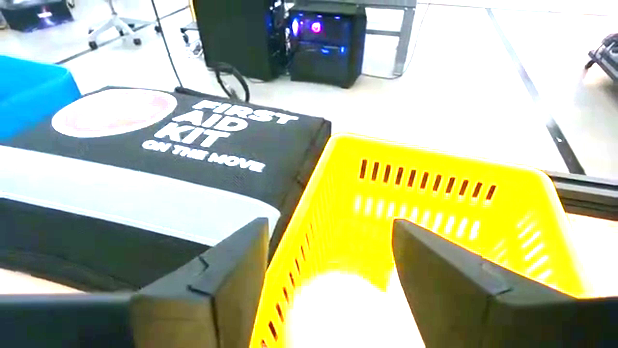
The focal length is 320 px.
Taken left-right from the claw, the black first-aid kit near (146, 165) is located 3.4 in to the left.
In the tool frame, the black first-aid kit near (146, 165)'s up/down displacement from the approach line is 0.3 in up.
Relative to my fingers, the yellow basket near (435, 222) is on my right.
